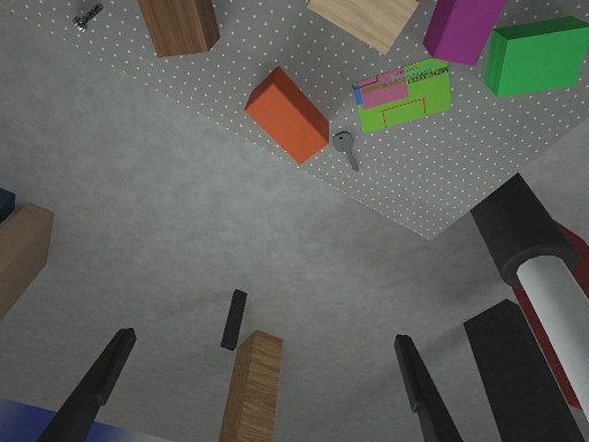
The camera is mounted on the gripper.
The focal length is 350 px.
Prompt: how far do I still have to push forward to be even with the card
a: 6 in
b: 4 in
c: 16 in
d: 10 in
Response: d

Prompt: Measured only along the gripper's pointing direction, how far away from the fingertips is the key?
a: 10 in
b: 7 in
Response: a

Prompt: How far across, left or right, is the block seen at (536, 55) from the jaws?
a: left by 8 in
b: right by 8 in
Response: b

Prompt: How far are the gripper fingertips from the block seen at (288, 116)?
a: 4 in
b: 37 in
c: 18 in
d: 9 in
Response: d

Prompt: how far to the point at (398, 25) from the fingertips
a: 6 in
b: 10 in
Response: b

Prompt: Estimate how far the card sits to the left or right of the gripper tips.
a: right by 4 in
b: left by 4 in
Response: a

